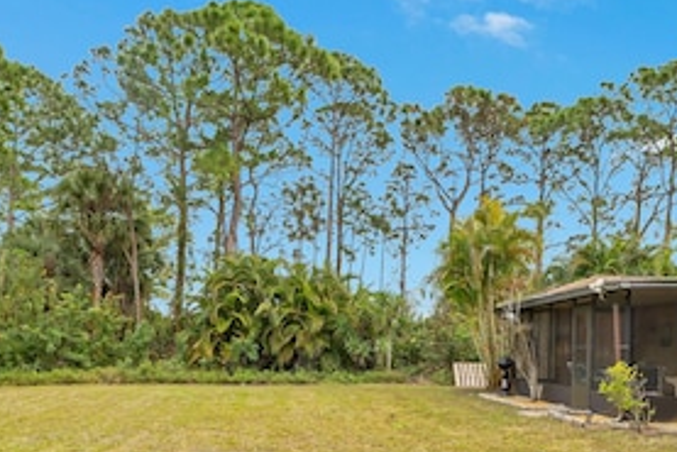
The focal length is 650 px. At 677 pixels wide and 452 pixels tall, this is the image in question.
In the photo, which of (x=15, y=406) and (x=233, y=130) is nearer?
(x=15, y=406)

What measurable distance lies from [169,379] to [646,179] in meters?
18.4

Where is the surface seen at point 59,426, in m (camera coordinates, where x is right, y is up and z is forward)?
(-3.50, -2.53, 7.94)

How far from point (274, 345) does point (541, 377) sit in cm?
726

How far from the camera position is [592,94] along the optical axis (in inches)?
953

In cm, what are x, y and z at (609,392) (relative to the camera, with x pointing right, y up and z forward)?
(351, -216, 812)

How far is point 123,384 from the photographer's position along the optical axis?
50.8ft

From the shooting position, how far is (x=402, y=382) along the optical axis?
17.0m

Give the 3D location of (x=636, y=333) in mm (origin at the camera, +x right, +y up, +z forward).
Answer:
(5168, -1895, 11038)

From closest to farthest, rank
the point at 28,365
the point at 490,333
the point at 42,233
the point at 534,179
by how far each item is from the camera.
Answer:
the point at 490,333, the point at 28,365, the point at 42,233, the point at 534,179

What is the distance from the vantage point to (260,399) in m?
11.9

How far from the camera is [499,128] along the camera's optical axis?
25.2 meters

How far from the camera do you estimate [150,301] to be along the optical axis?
22.1 metres

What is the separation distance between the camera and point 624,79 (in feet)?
78.1

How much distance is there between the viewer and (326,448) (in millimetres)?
6698

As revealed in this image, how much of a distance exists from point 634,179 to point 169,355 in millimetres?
17774

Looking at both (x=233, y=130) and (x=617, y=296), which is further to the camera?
(x=233, y=130)

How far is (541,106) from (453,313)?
10208 mm

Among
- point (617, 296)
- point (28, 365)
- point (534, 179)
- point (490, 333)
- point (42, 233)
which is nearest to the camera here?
point (617, 296)

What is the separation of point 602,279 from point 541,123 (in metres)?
16.3

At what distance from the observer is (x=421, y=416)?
9.53m

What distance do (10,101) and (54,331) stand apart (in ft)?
25.9

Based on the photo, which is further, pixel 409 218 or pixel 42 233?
pixel 409 218
